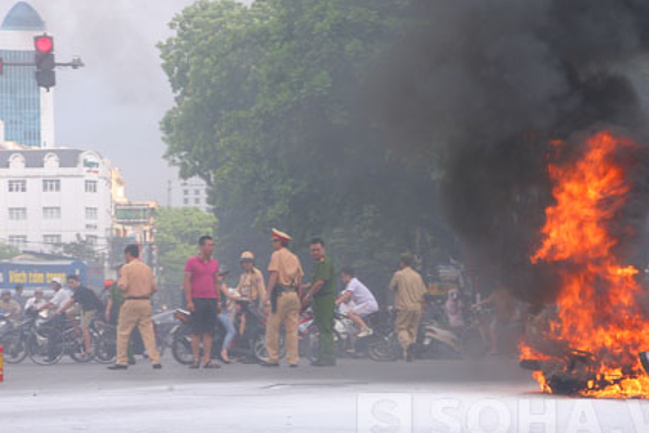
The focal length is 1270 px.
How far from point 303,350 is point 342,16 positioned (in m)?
8.50

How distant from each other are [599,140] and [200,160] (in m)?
37.8

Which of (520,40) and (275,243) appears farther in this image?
(275,243)

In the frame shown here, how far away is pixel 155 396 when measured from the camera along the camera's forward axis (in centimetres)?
1300

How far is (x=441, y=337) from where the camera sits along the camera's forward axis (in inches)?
885

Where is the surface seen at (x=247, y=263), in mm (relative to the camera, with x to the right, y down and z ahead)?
(-1255, 766, 20757)

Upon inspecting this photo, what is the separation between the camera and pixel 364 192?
93.3 feet

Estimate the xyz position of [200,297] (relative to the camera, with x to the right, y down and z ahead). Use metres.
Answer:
(-1.85, 1.20, 18.91)

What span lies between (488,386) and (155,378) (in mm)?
4830

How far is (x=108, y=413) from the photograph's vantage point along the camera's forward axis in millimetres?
11000

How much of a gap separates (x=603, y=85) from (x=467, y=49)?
161 centimetres

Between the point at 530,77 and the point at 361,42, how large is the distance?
1487 centimetres

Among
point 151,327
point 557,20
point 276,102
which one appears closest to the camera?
point 557,20

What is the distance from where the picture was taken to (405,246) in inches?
1256

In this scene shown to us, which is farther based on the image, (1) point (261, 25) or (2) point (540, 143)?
(1) point (261, 25)

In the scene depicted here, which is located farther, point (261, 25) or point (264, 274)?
point (264, 274)

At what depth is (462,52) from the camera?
46.5 feet

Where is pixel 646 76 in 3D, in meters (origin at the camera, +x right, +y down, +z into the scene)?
(6.17, -2.69, 24.16)

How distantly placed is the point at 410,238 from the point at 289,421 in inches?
813

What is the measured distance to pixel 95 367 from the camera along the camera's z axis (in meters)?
20.5

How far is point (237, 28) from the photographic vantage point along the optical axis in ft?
151

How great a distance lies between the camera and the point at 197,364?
19.0m

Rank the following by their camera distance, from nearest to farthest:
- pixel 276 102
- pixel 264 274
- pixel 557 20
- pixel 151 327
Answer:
pixel 557 20 → pixel 151 327 → pixel 276 102 → pixel 264 274
